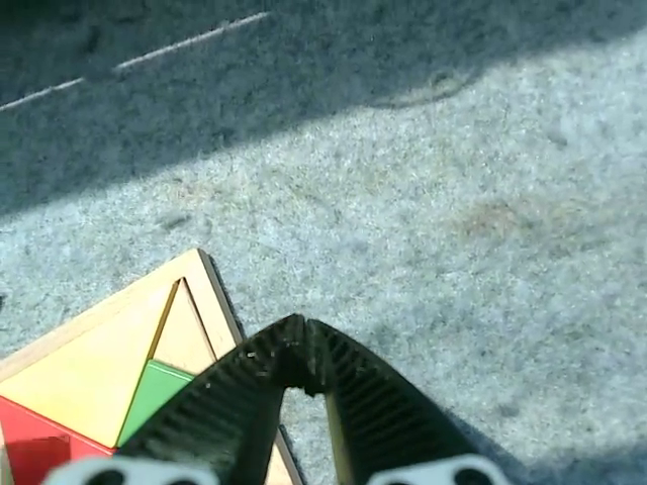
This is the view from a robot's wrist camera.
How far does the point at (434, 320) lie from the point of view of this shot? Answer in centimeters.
About 17.0 centimeters from the camera.
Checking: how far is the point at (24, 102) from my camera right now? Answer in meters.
The camera is 0.251 meters from the point at (24, 102).
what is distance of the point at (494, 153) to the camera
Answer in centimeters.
Approximately 17.9 centimeters.
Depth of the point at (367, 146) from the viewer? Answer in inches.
Estimated at 7.6 inches.
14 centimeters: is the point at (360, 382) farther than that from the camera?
No
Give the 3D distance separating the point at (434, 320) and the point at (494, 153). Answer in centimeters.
Estimated: 7.0 centimeters.
